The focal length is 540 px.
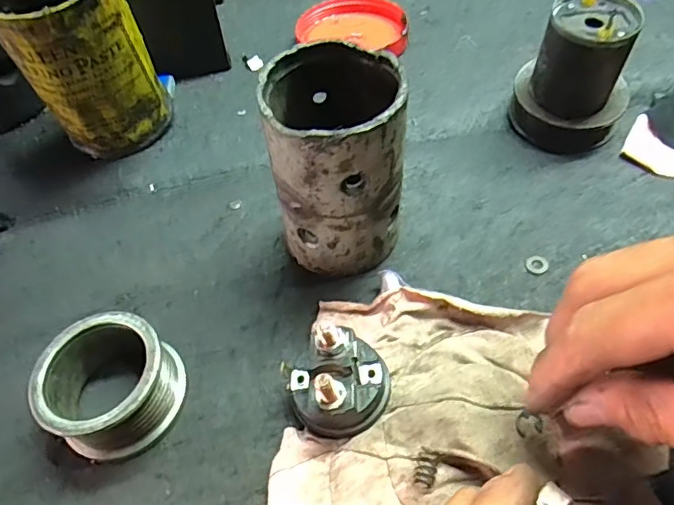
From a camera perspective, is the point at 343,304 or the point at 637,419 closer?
the point at 637,419

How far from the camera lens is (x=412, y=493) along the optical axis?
0.745 ft

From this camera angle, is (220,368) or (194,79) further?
(194,79)

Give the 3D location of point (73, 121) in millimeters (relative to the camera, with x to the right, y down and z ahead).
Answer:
(-170, -84, 354)

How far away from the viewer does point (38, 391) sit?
25.0cm

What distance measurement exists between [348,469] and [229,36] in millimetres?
385

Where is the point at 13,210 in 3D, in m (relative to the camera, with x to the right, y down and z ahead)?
(-0.217, -0.028, 0.369)

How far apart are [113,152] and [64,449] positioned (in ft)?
0.657

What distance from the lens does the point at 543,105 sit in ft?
1.153

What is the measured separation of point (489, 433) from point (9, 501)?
223mm

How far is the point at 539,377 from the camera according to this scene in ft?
0.654

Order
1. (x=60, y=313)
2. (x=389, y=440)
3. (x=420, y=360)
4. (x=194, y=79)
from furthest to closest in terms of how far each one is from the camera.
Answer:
1. (x=194, y=79)
2. (x=60, y=313)
3. (x=420, y=360)
4. (x=389, y=440)

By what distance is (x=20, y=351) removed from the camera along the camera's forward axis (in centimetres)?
30.6

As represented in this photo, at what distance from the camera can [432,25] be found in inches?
18.04

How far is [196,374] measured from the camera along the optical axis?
0.283 meters

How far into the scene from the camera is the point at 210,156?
37.7 cm

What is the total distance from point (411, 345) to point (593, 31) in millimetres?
207

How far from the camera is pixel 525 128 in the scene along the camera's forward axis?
0.369 metres

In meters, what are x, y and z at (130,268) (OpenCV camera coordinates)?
(-0.124, 0.010, 0.328)

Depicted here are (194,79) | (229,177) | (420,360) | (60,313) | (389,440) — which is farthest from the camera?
(194,79)

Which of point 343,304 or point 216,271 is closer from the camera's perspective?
point 343,304

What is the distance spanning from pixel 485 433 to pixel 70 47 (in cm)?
29.5

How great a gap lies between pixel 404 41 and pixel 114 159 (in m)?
0.235
